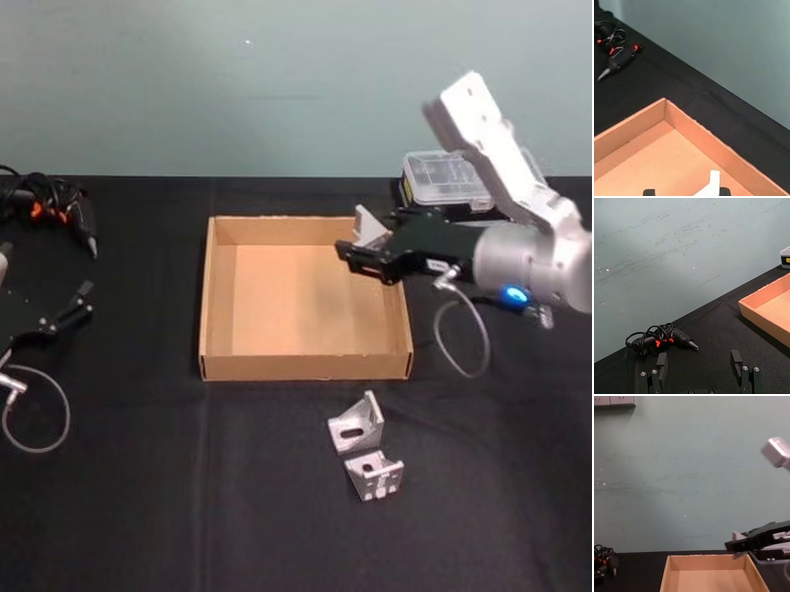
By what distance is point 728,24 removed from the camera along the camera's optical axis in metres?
0.717

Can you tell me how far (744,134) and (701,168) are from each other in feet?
0.295

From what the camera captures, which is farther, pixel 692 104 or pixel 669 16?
pixel 669 16

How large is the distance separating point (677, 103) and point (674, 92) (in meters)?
0.025

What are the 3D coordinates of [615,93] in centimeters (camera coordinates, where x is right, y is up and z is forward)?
(-12.4, 0.7, 40.7)

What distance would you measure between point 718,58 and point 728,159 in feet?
1.715

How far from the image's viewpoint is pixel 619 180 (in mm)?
296

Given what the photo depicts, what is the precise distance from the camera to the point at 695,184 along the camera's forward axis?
0.308 metres

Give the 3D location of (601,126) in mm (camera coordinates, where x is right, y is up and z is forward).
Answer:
(-128, -41, 354)

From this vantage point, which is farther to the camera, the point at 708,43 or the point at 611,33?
the point at 708,43

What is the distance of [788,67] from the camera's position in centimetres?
65.2

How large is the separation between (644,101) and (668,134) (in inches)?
3.01

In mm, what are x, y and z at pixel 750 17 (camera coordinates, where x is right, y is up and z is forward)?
(143, 198, 664)

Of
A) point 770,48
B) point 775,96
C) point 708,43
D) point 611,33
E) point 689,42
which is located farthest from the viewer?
point 689,42

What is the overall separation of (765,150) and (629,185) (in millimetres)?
192

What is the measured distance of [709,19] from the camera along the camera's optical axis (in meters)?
0.759

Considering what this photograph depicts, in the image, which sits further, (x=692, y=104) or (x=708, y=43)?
(x=708, y=43)

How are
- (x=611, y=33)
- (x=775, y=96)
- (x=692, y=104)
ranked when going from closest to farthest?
1. (x=692, y=104)
2. (x=611, y=33)
3. (x=775, y=96)

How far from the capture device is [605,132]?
299 mm

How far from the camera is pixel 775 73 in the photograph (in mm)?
685

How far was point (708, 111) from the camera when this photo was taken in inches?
15.89

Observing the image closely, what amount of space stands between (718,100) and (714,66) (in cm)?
41.9

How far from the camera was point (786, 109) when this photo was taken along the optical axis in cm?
71.5
